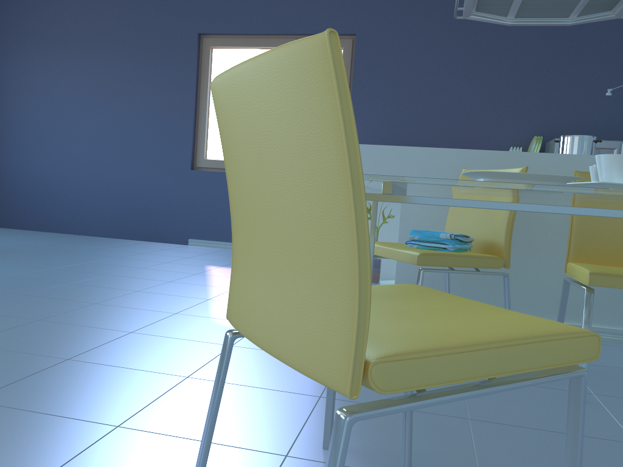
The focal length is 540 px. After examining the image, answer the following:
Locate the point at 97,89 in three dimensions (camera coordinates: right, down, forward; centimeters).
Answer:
(-208, -140, 524)

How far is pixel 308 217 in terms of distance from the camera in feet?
1.97

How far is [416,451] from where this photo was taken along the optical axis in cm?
118

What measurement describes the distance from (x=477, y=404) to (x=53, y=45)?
539 cm

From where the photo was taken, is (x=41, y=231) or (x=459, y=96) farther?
(x=41, y=231)

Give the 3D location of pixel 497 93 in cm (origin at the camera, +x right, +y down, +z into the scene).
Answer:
(154, -115, 445)

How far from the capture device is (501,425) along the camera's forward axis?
1354 mm

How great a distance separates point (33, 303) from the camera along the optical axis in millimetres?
2324

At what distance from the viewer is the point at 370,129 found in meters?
4.69

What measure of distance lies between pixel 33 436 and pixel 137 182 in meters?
4.32

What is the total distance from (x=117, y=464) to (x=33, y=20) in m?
5.56

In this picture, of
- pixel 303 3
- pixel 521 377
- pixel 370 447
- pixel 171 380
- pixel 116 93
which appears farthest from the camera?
pixel 116 93

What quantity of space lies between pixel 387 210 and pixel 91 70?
12.4 ft

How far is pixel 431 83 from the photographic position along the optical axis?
4567mm

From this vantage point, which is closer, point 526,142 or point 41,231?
point 526,142

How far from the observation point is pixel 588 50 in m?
4.29

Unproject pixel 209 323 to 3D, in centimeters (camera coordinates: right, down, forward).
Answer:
(-41, 36, 219)

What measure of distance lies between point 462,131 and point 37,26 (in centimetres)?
424

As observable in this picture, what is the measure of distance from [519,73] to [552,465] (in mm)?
3907

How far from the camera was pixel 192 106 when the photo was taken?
5.04m

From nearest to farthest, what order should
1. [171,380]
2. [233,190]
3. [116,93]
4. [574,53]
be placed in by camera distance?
[233,190]
[171,380]
[574,53]
[116,93]

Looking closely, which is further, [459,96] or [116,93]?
[116,93]

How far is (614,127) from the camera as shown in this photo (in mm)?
4281
